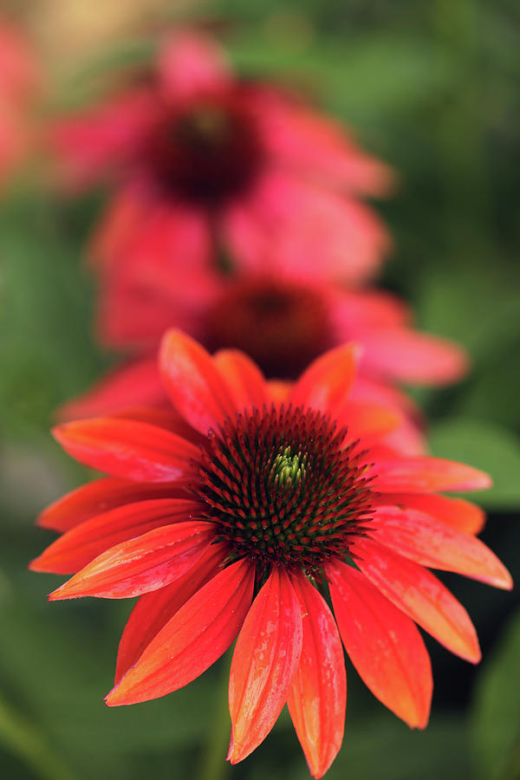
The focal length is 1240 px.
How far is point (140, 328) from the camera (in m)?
0.316
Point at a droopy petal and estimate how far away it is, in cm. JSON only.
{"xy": [263, 663], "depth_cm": 20.3}
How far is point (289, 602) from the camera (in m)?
0.211
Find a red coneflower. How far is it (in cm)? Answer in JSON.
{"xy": [263, 334], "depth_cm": 30.4}
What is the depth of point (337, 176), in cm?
35.8
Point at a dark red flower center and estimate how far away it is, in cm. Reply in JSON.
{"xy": [283, 487], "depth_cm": 22.3}
